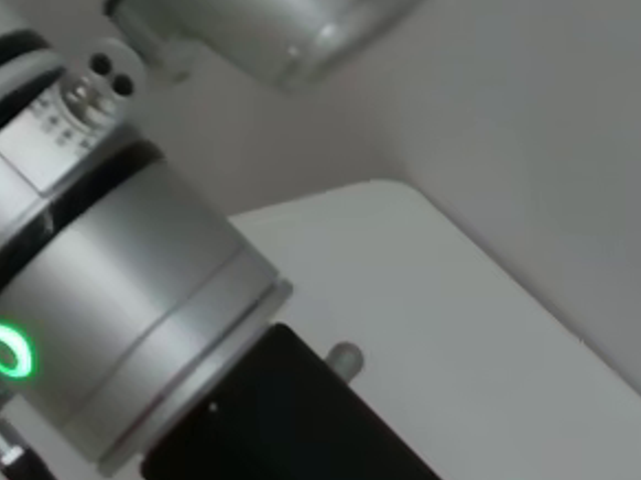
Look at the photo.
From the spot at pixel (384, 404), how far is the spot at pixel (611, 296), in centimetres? 12.6 cm
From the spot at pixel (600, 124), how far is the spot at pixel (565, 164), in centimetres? 4.4 cm
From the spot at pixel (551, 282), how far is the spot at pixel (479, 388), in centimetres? 8.1 cm
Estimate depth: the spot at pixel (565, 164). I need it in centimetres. 67.0 cm
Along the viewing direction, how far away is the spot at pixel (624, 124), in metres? 0.614 m
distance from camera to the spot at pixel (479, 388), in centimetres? 67.8 cm
